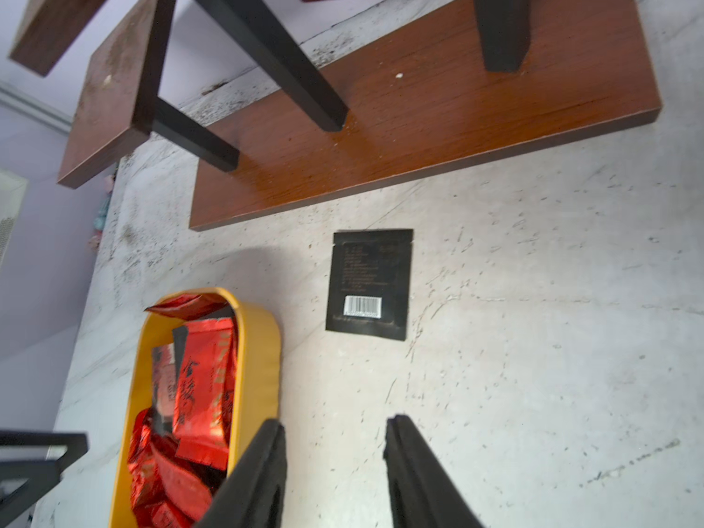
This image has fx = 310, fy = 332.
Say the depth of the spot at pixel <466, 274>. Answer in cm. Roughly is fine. approx. 24 centimetres
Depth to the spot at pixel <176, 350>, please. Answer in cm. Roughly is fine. approx. 30 centimetres
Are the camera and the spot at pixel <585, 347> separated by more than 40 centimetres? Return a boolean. false
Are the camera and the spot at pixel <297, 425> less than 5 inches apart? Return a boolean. false
